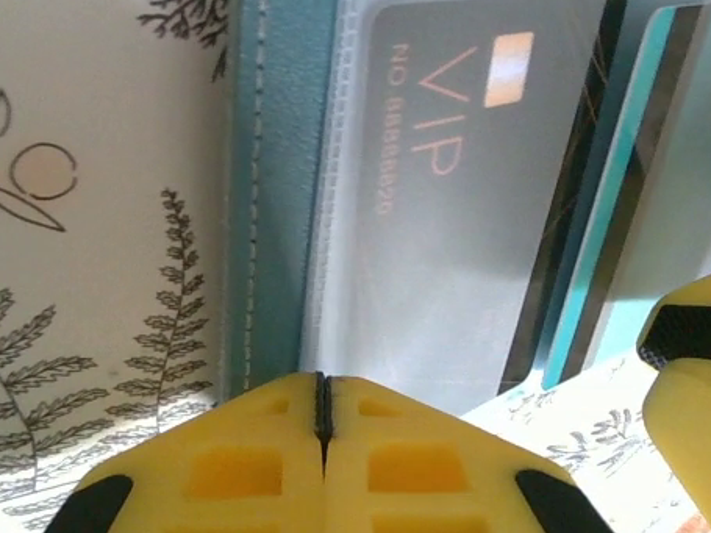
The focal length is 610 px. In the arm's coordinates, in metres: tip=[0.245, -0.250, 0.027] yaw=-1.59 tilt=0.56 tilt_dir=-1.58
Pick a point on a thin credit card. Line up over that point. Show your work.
Thin credit card: pixel (482, 85)
Spot straight below the gripper: (280, 356)
Offset right in the image ≈ 0.031 m
Offset up in the image ≈ 0.046 m
Image right, in the arm's axes = (cos(yaw), sin(yaw)) = (cos(-1.59), sin(-1.59)) = (-0.019, -1.000)
Image up, in the arm's axes = (-sin(yaw), cos(yaw)) = (1.000, -0.019)
Move = offset right × image right + offset up × image up = 0.031 × (-0.019, -1.000) + 0.046 × (1.000, -0.019) = (0.045, -0.032) m
New position = tip + move = (0.245, -0.250) + (0.045, -0.032) = (0.290, -0.282) m
Length of the move = √(0.045² + (-0.032)²) = 0.055 m
Lined up already (within 0.02 m)? 0.055 ≥ 0.02, so no
